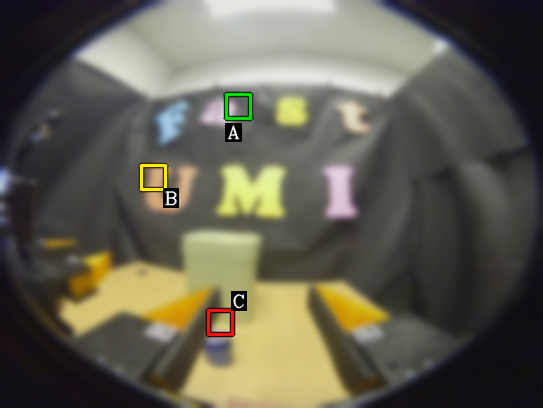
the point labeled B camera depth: 925mm
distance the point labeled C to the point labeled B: 976mm
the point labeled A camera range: 1039mm
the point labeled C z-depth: 417mm
